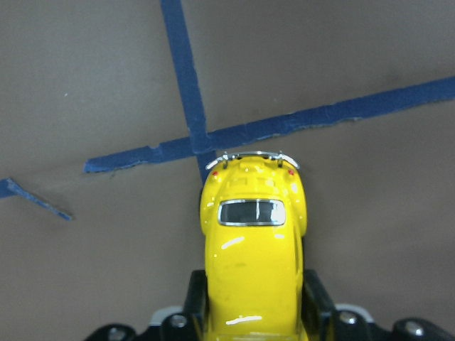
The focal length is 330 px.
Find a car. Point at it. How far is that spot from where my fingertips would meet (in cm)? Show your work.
Where the fingertips would meet: pixel (253, 289), depth ~ 16.0 cm
Car: pixel (253, 202), depth ~ 13.2 cm
Forward = object depth - fingertip depth = 13.2 - 16.0 = -2.8 cm
Right of the fingertips ~ -0.2 cm
Down from the fingertips ~ -4.5 cm
Straight-line distance = sqrt(forward**2 + right**2 + down**2) = sqrt((-2.8)**2 + (-0.2)**2 + (-4.5)**2) = 5.3 cm
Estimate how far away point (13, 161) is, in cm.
17.9
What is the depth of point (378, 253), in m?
0.157
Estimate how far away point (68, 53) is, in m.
0.170
